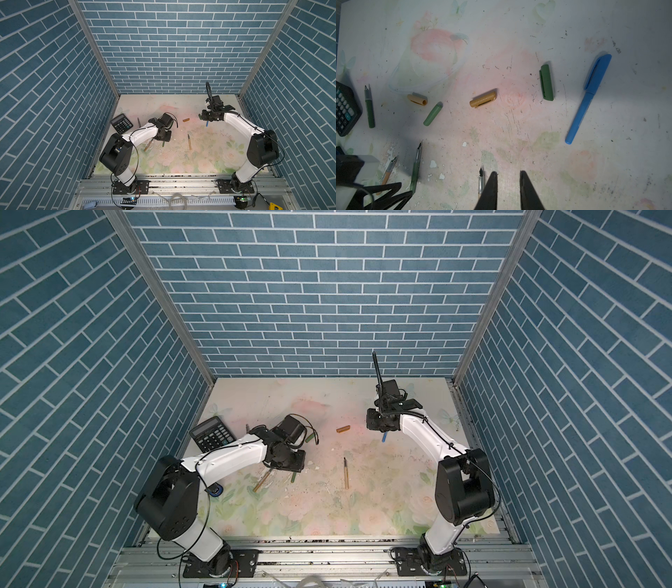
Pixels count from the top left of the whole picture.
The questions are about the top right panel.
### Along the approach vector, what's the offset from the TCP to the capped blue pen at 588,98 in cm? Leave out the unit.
10.6

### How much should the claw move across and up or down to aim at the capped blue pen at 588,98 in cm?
right by 12.7; up by 2.1

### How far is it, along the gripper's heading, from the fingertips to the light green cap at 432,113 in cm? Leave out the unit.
17.9

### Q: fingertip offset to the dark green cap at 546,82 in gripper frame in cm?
right by 6.9; up by 3.7; forward by 13.4

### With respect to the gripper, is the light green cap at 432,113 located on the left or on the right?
left

